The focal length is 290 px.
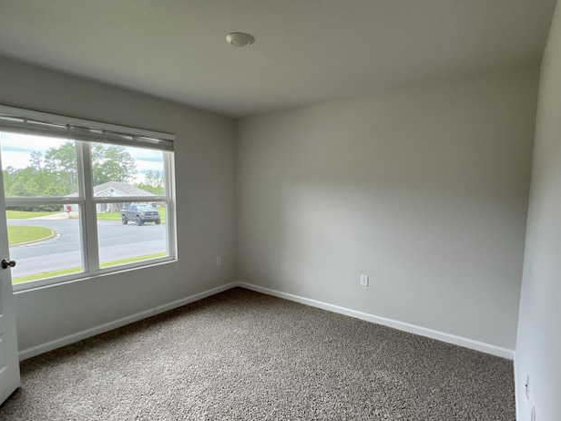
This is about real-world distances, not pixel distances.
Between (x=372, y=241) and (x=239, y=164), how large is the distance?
214cm

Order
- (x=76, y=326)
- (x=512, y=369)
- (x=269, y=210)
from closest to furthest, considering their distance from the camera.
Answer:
(x=512, y=369) → (x=76, y=326) → (x=269, y=210)

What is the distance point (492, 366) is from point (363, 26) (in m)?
2.69

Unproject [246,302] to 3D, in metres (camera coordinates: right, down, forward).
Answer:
(-0.43, 1.16, 3.68)

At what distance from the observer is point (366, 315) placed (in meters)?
3.18

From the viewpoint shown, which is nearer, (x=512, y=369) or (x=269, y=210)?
(x=512, y=369)

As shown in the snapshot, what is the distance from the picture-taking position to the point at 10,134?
2340 mm

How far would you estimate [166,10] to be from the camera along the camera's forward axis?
1.64 m

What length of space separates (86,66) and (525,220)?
3.73 m

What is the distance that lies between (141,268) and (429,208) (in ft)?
9.88

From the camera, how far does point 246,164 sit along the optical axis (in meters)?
4.11

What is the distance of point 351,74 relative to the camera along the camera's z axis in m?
2.52

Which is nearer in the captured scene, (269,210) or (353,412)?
(353,412)

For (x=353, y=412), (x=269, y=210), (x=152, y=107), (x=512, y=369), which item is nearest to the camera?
(x=353, y=412)

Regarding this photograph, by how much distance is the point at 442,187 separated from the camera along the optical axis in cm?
267

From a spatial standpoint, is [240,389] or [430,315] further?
[430,315]

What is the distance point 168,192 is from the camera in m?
3.47

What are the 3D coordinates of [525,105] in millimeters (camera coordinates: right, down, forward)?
(1916, -824, 2286)

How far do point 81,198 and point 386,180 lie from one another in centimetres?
294

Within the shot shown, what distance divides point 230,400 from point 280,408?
0.34m

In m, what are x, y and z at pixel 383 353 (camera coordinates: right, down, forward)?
(0.89, 1.23, 2.52)

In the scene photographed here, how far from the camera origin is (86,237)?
9.09 feet

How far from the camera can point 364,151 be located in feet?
10.2
